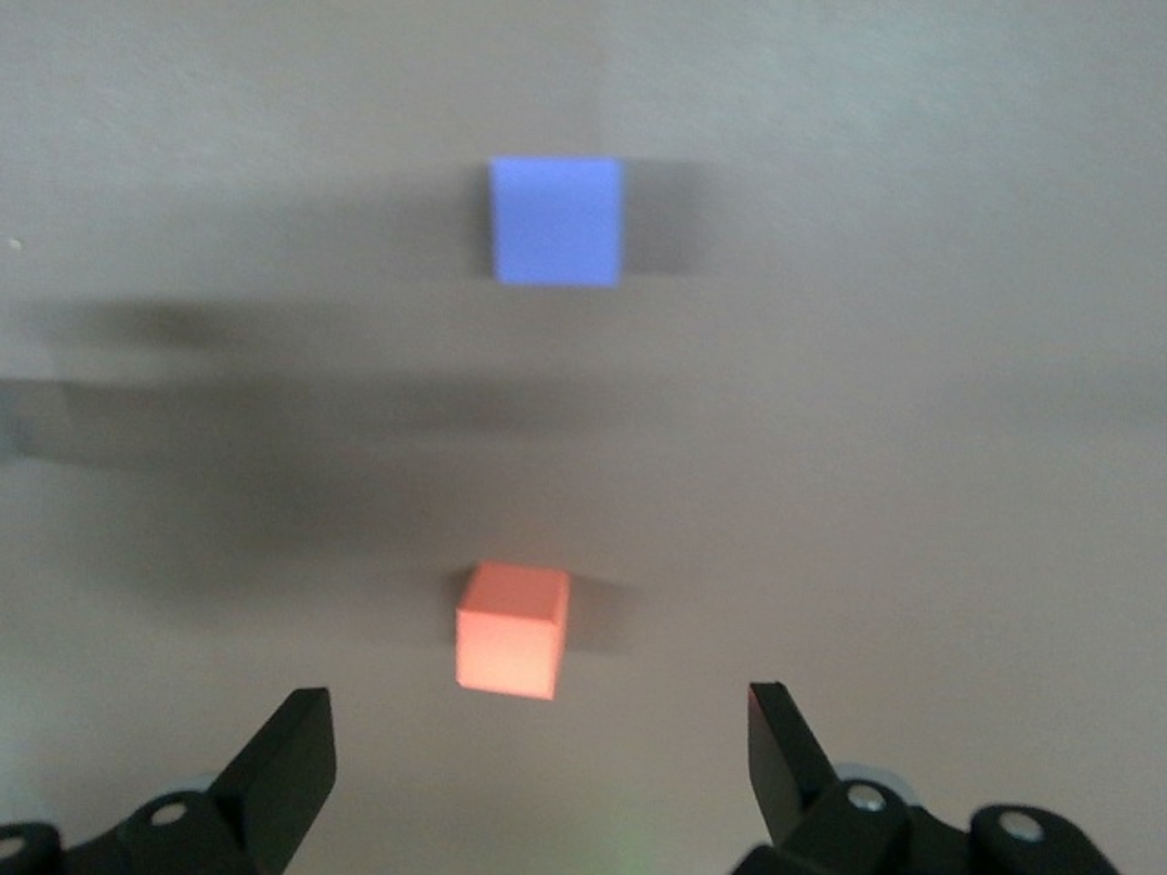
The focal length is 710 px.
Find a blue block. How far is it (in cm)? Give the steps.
Pixel: (557, 208)
Edges: (493, 221), (620, 221)
Apparent span = 620 - 493 = 127 px
True span ≈ 6.3 cm
Distance from the camera = focal length * true span / apparent span = 710 * 6.3 / 127 = 35.2 cm
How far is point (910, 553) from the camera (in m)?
0.46
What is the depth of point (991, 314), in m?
0.40
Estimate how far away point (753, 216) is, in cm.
38.7
